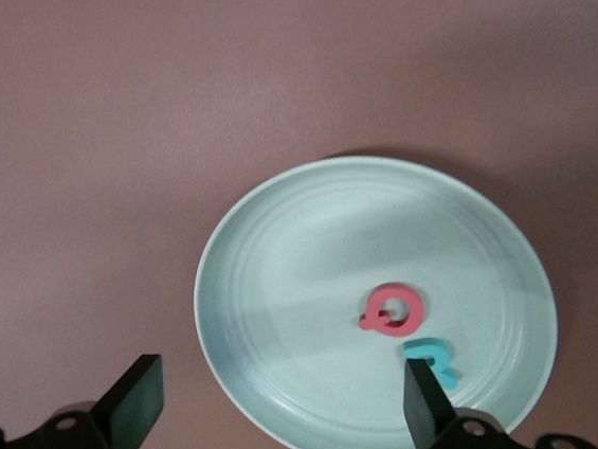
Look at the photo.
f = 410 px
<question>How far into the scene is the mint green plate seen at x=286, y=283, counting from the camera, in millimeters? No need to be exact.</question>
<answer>256 millimetres</answer>
